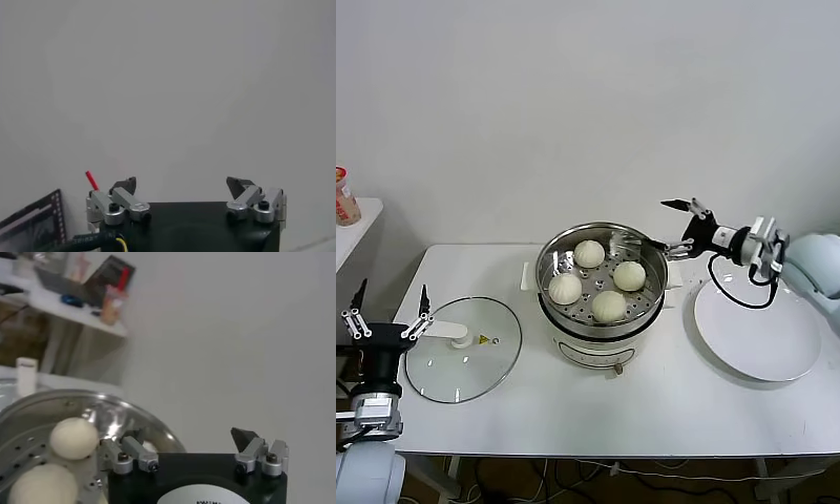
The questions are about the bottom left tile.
What's the distance to the spot at (182, 303) from the camera position in centimeters? Answer: 77.6 cm.
In this picture, how far from the camera is the baozi at (73, 437) in centimeters? Answer: 37.2 cm.
How much more remote from the camera is the spot at (123, 423) than the spot at (29, 418) in centimeters? Answer: 9.5 cm.
Which one's nearer, the spot at (134, 279) or the steamer at (39, 430)? Answer: The steamer at (39, 430).
For this image, determine the depth of the spot at (178, 379). (in centimeters) Answer: 71.8 cm.
